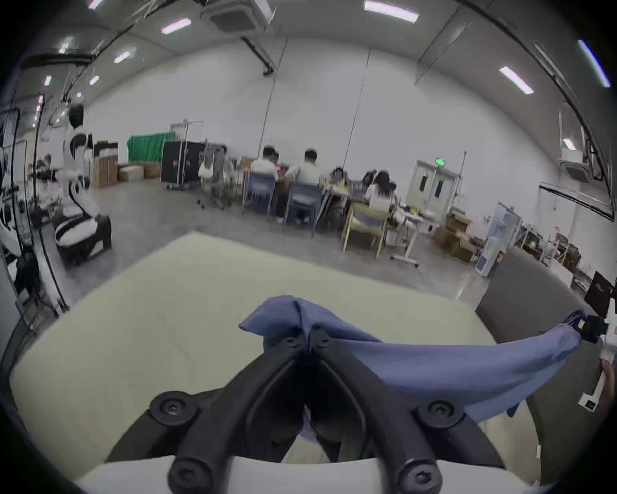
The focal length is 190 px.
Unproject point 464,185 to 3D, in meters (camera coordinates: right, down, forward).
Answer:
(4.981, -1.970, 4.631)

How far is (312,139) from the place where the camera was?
4953 millimetres

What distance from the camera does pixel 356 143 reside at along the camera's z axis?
482.8 cm

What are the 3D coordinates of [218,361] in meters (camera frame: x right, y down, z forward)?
(-0.250, 0.318, 0.439)

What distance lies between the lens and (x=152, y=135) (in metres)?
5.089

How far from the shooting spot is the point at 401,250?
3349 millimetres

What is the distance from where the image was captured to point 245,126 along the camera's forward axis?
5.025 meters

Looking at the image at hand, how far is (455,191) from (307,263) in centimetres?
623.8

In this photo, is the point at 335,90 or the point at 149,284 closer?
the point at 149,284

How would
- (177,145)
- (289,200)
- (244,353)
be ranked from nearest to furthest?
(244,353) < (289,200) < (177,145)

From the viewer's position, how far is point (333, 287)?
924 millimetres

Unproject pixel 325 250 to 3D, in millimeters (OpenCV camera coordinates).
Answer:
(226, 51, 2610)

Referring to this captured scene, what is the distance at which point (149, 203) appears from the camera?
2.875 m

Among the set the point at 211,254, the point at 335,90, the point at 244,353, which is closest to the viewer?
the point at 244,353

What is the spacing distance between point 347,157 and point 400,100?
246.0 centimetres

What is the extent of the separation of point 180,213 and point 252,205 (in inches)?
60.54

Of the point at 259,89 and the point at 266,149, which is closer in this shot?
the point at 266,149

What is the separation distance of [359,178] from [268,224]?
3396 millimetres

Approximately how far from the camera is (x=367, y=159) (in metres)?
4.946

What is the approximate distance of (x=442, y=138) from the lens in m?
4.265

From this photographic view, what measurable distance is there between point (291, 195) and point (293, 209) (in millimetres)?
526

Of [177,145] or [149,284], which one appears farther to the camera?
[177,145]

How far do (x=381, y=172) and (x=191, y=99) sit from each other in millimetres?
7133
